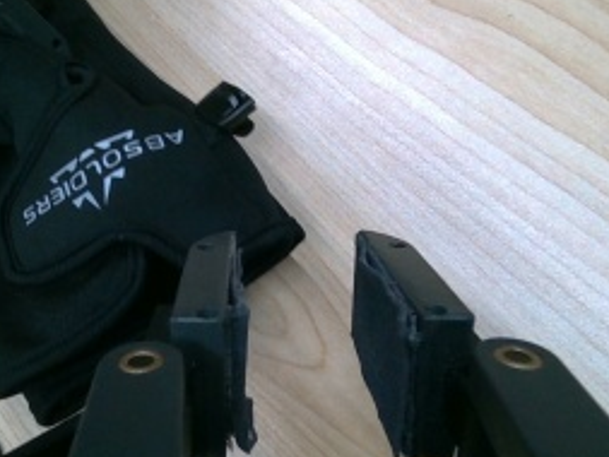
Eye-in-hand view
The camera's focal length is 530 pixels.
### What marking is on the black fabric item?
It has white lettering reading "ABSOLDIERS" with a white logo.

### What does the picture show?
A robot gripper's two dark jaws are open above a light wood-grain surface, with a black fabric item that looks like a glove lying at the left.

### Calculate the distance from the spot at (494, 378) to the spot at (345, 54). (Unit: inches) Just the number.
5.2

